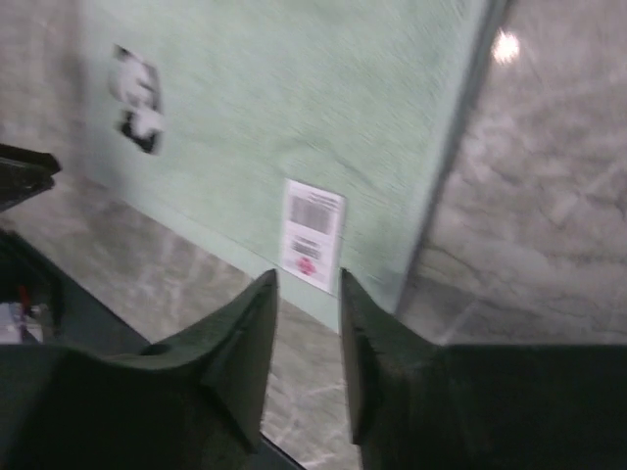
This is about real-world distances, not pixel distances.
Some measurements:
The vector from the spot at pixel (x=311, y=119) to the spot at pixel (x=269, y=253) has a length of 7.5 cm.
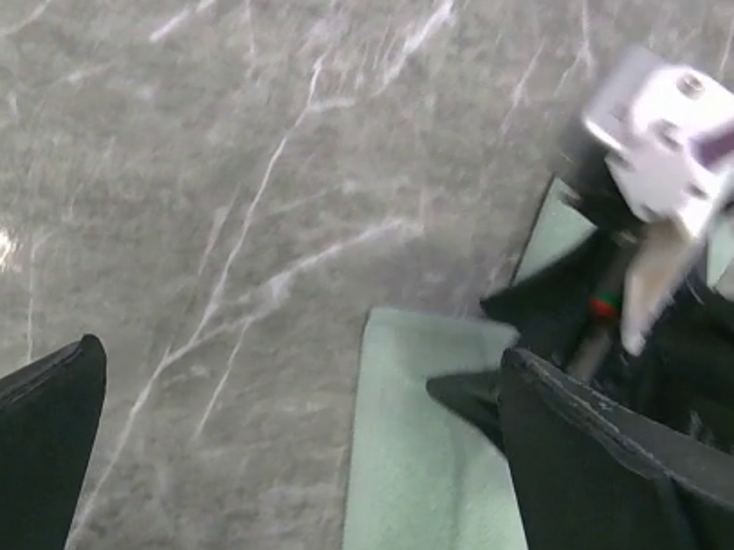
The vector from the spot at pixel (x=608, y=36) to the spot at pixel (x=192, y=348) has a length of 34.8 cm.
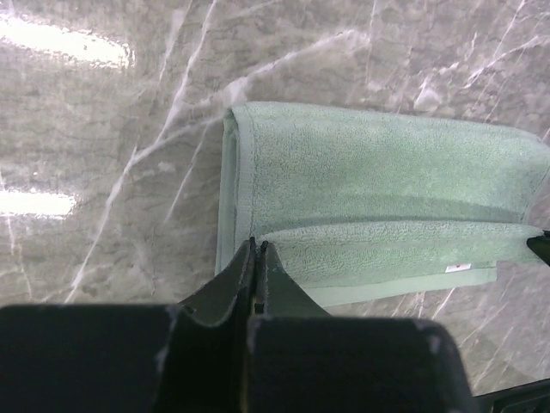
The vector from the spot at pixel (x=283, y=296) to the spot at pixel (x=390, y=261) has a length of 17.7 cm.
